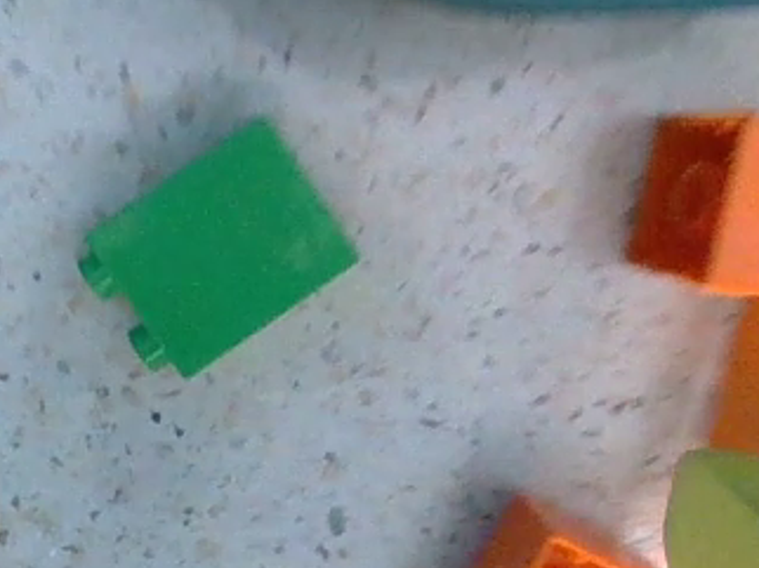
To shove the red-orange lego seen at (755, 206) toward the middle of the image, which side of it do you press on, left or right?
Right.
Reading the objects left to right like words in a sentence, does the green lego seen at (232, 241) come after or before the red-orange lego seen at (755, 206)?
Before.
